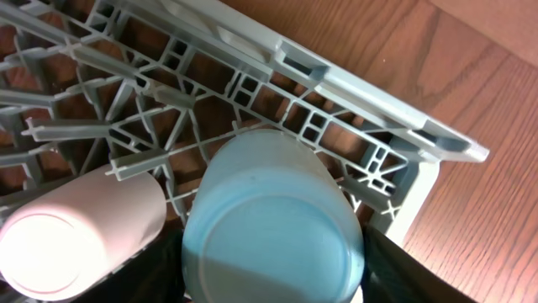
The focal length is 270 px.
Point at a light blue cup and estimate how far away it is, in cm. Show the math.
Position in the image: (273, 249)
Edge pixels: (190, 216), (355, 216)
Apparent span = 355 − 190 = 165 px
True span ≈ 5.2 cm
Depth = focal length × true span / apparent span = 270 × 5.2 / 165 = 8.5 cm
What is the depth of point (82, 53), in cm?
16.9
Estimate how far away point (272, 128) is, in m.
0.250
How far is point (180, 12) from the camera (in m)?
0.175
